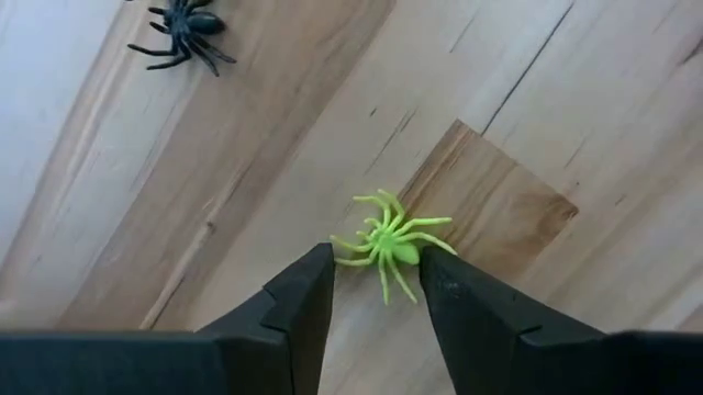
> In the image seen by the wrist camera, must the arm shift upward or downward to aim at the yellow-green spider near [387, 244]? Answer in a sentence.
Shift up.
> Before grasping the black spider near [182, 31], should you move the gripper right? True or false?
False.
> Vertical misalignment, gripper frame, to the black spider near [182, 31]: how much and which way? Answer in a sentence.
Nudge it 6.5 cm up.
